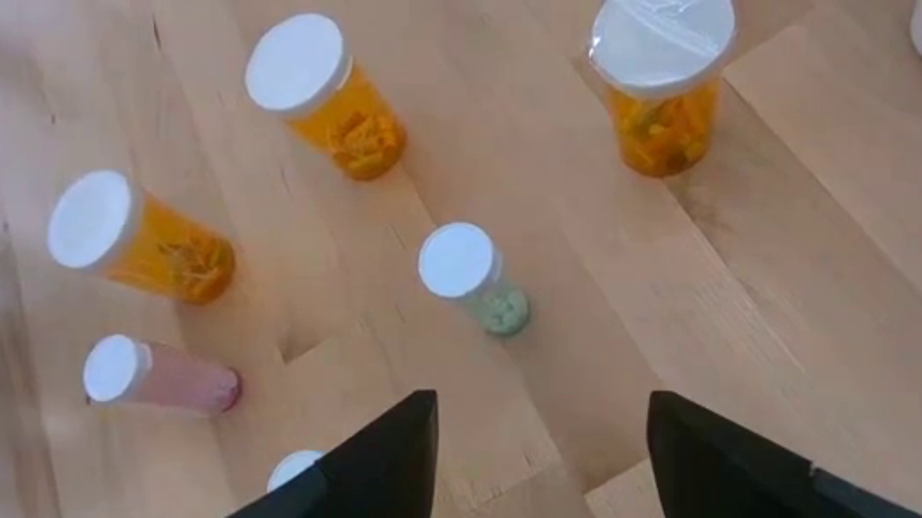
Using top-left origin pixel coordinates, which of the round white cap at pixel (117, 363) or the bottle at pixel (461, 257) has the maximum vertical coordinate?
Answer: The round white cap.
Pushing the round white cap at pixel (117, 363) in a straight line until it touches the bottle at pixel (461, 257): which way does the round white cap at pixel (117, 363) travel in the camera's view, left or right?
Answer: Right.
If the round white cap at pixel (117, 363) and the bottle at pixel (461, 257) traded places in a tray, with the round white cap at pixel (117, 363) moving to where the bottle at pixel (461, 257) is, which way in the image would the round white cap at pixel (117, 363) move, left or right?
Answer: Right.
